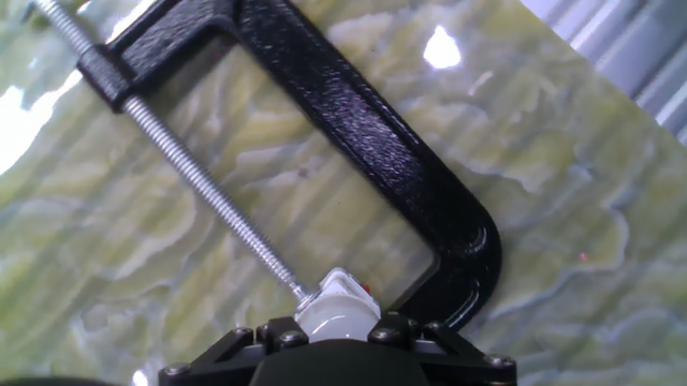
The front-to-back separation from the light bulb @ 335,307 back to point 438,272 is 10.0 cm.
Measured from the camera, point 121,69 is 31.5 cm away.
As the crow flies, point 438,272 to the light bulb @ 335,307 is 12.0 cm.
Looking through the camera, point 132,166 is about 33.5 cm away.
In camera coordinates, point 165,360 has a depth of 33.5 cm.
Point 631,65 sits 33.7 cm from the camera.
The distance between the lens and point 70,311 is 33.5 cm.
The distance between the lens and point 582,23 is 33.7 cm.
